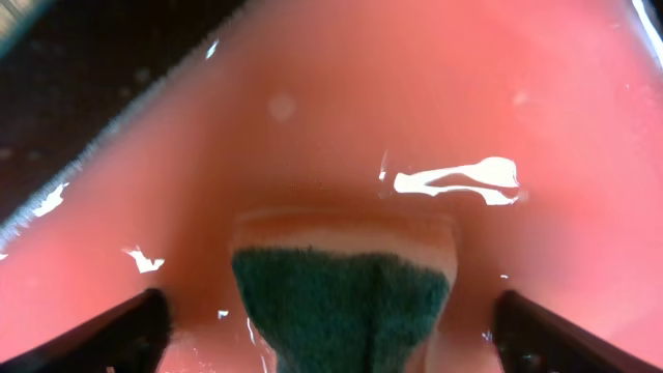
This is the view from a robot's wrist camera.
Fingertips: closer than 0.0089 m to the dark green cloth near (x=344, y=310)? (Y/N)
N
